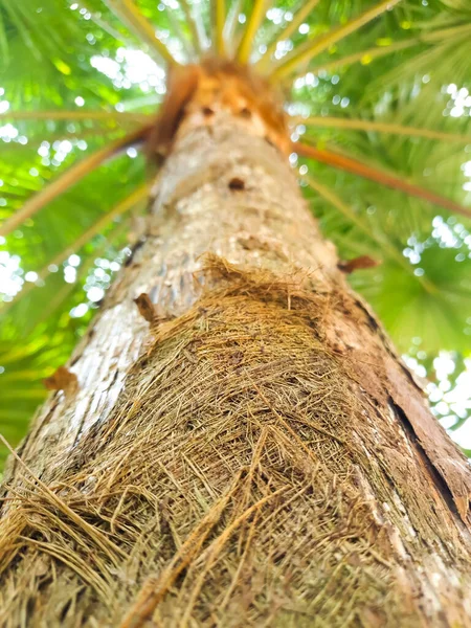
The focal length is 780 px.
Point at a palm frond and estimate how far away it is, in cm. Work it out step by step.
Location: (365, 228)
Edge pixels: (303, 175), (436, 292)
Apparent span = sqrt((436 - 303)**2 + (292 - 175)**2) = 177 px
Actual span ~ 75.0 cm
Depth = focal length * actual span / apparent span = 780 * 75.0 / 177 = 330.5 cm
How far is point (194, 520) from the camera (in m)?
1.52
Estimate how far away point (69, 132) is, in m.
3.14
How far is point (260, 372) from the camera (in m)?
1.72
